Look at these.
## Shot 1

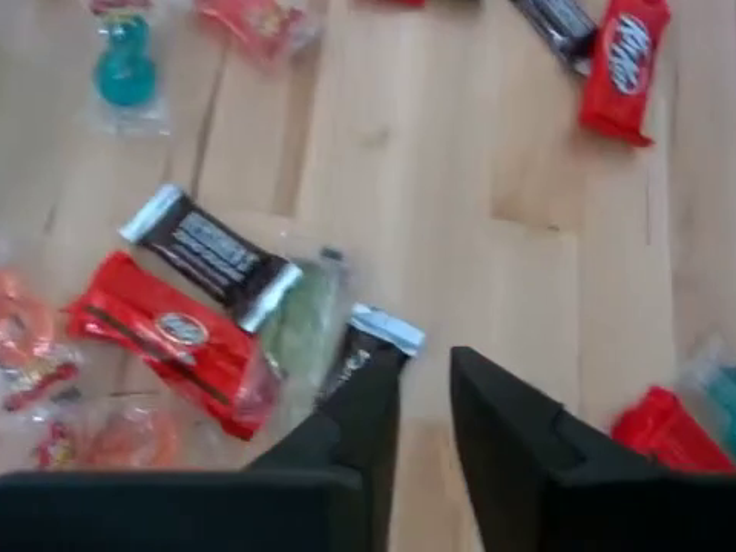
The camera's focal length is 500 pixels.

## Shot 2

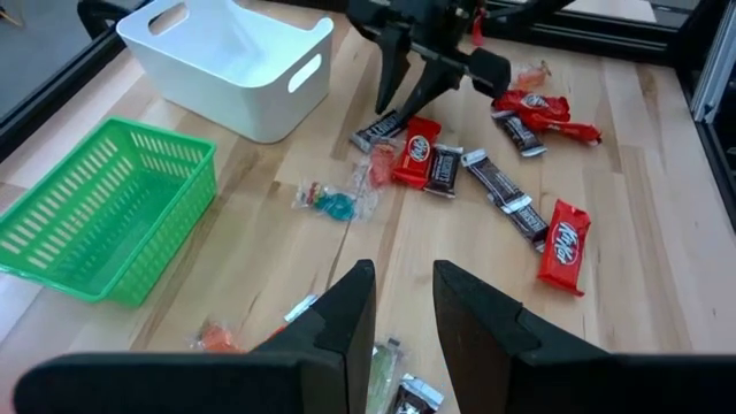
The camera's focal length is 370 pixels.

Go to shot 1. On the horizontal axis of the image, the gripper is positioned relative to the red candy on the left.
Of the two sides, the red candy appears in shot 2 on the right.
